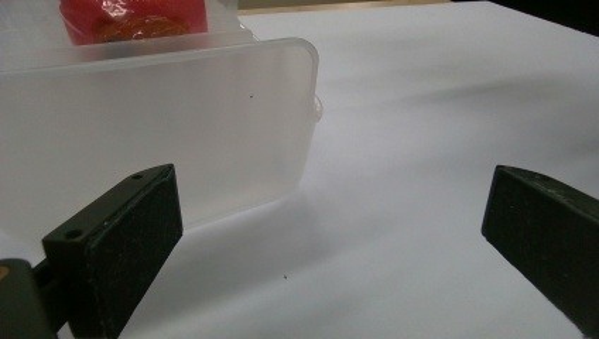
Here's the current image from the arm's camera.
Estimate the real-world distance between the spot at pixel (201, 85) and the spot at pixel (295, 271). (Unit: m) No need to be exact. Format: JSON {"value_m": 0.09}
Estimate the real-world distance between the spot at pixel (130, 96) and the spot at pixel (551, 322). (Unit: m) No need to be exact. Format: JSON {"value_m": 0.19}
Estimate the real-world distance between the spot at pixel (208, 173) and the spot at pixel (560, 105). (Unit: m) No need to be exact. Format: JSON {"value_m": 0.32}
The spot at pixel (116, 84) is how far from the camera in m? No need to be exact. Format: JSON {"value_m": 0.09}
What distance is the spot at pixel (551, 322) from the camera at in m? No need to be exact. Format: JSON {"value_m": 0.13}
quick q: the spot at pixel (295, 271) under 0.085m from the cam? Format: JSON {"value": false}
